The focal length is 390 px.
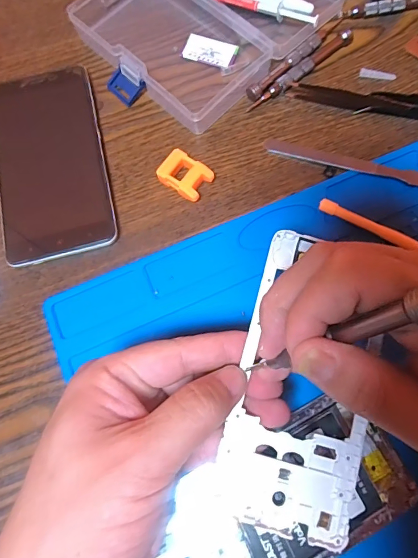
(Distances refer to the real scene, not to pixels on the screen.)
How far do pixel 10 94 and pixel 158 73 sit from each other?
0.373ft

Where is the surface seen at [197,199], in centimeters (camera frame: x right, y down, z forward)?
(-0.8, -5.6, 26.9)

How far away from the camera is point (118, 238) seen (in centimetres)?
27.3

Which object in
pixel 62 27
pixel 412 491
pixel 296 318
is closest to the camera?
pixel 296 318

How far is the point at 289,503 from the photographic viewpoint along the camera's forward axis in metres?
0.196

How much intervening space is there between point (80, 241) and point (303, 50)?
22.2 centimetres

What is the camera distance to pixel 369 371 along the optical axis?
13.8 cm

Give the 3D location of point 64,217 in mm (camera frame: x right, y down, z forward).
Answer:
(-99, -43, 271)

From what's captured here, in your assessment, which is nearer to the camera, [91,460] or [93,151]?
[91,460]

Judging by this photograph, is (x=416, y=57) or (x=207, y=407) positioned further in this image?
(x=416, y=57)

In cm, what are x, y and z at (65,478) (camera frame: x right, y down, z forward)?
(-5.4, 7.4, 15.7)

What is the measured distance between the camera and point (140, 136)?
293mm

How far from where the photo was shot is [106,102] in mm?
300

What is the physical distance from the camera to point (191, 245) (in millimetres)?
269

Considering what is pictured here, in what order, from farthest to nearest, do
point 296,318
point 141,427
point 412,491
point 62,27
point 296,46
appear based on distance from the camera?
point 62,27 → point 296,46 → point 412,491 → point 141,427 → point 296,318

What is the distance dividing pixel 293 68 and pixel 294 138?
58mm

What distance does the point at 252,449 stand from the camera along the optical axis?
0.652 feet

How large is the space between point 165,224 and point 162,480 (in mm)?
161

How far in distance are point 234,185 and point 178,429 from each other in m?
0.173

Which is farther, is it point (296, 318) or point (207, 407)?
point (207, 407)

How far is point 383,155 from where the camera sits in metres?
0.274

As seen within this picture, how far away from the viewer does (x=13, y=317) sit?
266 mm

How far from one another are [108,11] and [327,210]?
0.810 ft
